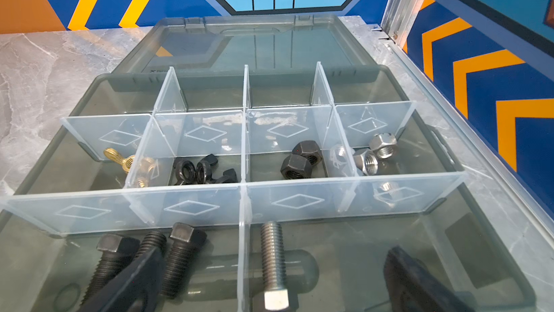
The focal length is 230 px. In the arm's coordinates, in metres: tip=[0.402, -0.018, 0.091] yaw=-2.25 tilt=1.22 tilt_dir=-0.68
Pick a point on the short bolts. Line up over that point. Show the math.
Short bolts: pixel (181, 259)
Going straight down, the gripper lands at: (275, 290)
Offset right in the picture ≈ -0.063 m
Offset up in the picture ≈ 0.016 m
Picture right, in the arm's axes = (cos(yaw), sin(yaw)) = (cos(-2.25), sin(-2.25)) = (-0.628, -0.778)
Picture up, in the arm's axes = (-sin(yaw), cos(yaw)) = (0.778, -0.628)
Move = offset right · picture right + offset up · picture up = -0.063 · (-0.628, -0.778) + 0.016 · (0.778, -0.628) = (0.052, 0.039) m
New position = tip + move = (0.402, -0.018) + (0.052, 0.039) = (0.454, 0.021) m
Length of the move = √(0.052² + 0.039²) = 0.065 m
Already lined up (within 0.02 m)? 0.065 ≥ 0.02, so no
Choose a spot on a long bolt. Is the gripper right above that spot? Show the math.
Long bolt: pixel (271, 255)
Going straight down, the gripper lands at: (275, 290)
Offset right in the picture ≈ -0.003 m
Offset up in the picture ≈ 0.020 m
Picture right, in the arm's axes = (cos(yaw), sin(yaw)) = (cos(-2.25), sin(-2.25)) = (-0.628, -0.778)
Picture up, in the arm's axes = (-sin(yaw), cos(yaw)) = (0.778, -0.628)
Move = offset right · picture right + offset up · picture up = -0.003 · (-0.628, -0.778) + 0.020 · (0.778, -0.628) = (0.017, -0.010) m
New position = tip + move = (0.402, -0.018) + (0.017, -0.010) = (0.419, -0.028) m
Length of the move = √(0.017² + (-0.010)²) = 0.01972 m
Lined up (within 0.02 m)? 0.01972 < 0.02, so yes
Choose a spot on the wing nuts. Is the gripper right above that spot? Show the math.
Wing nuts: pixel (119, 158)
Going straight down, the gripper lands at: (275, 290)
Offset right in the picture ≈ -0.141 m
Offset up in the picture ≈ 0.093 m
Picture right, in the arm's axes = (cos(yaw), sin(yaw)) = (cos(-2.25), sin(-2.25)) = (-0.628, -0.778)
Picture up, in the arm's axes = (-sin(yaw), cos(yaw)) = (0.778, -0.628)
Move = offset right · picture right + offset up · picture up = -0.141 · (-0.628, -0.778) + 0.093 · (0.778, -0.628) = (0.161, 0.051) m
New position = tip + move = (0.402, -0.018) + (0.161, 0.051) = (0.563, 0.033) m
Length of the move = √(0.161² + 0.051²) = 0.169 m
Lined up (within 0.02 m)? 0.169 ≥ 0.02, so no
